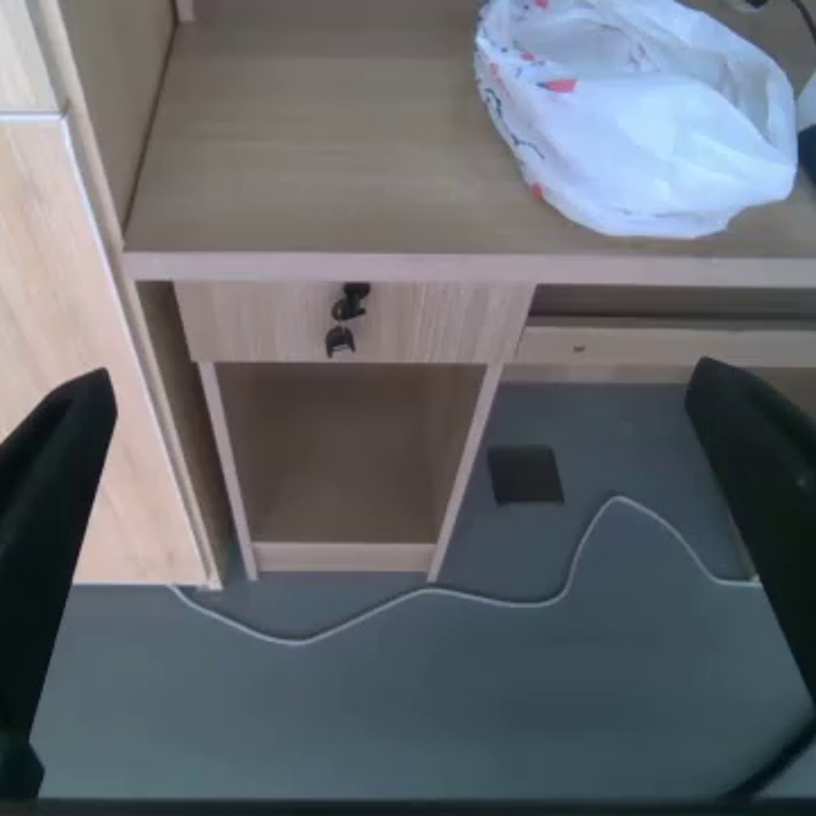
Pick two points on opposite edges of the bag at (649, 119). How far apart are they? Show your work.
Real span ≈ 24.4 cm
Edges: (493, 119), (794, 119)
Apparent span = 794 - 493 = 301 px
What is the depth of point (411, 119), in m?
0.653
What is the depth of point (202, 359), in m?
0.678
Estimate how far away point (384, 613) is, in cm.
111.4
